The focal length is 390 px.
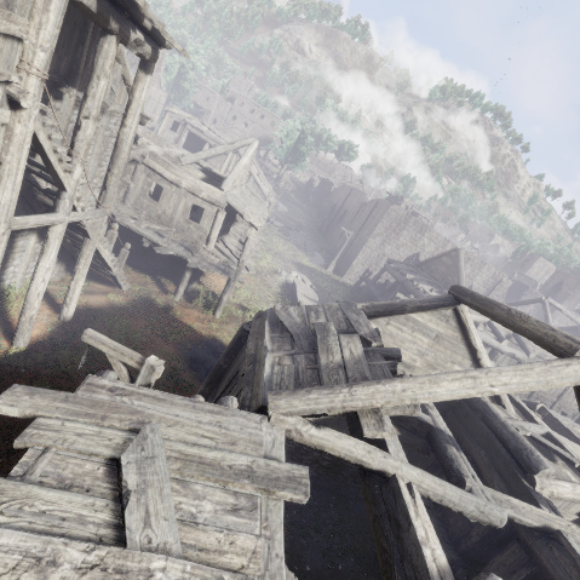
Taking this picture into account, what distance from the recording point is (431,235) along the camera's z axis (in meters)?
41.2

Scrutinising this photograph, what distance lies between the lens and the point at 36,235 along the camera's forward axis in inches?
547

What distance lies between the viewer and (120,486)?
3806 millimetres

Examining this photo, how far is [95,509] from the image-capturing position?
139 inches

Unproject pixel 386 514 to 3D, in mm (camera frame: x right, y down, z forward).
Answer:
(1515, 3514, 5805)

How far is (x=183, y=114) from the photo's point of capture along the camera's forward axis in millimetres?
37128

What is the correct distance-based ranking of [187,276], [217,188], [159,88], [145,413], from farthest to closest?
[159,88] > [217,188] > [187,276] > [145,413]

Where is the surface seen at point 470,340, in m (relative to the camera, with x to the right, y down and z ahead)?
(5.15, 1.49, 11.10)

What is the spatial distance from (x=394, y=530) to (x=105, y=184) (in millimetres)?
12577

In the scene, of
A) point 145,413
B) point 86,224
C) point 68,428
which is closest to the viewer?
point 68,428

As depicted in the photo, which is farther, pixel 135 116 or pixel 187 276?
pixel 187 276

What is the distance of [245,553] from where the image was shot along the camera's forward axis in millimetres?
3609

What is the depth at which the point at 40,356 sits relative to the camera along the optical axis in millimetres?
11832

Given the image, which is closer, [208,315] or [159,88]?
[208,315]

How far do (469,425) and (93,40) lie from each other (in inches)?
626

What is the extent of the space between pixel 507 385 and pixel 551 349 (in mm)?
1526

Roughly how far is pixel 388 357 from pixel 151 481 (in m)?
5.31

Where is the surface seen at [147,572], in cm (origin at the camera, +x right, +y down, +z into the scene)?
(-121, 239, 305)

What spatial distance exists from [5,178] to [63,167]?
189cm

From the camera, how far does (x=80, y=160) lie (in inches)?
411

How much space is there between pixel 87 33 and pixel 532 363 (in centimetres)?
1422

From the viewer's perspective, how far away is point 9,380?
10.8 meters

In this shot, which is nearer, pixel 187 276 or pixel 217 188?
pixel 187 276
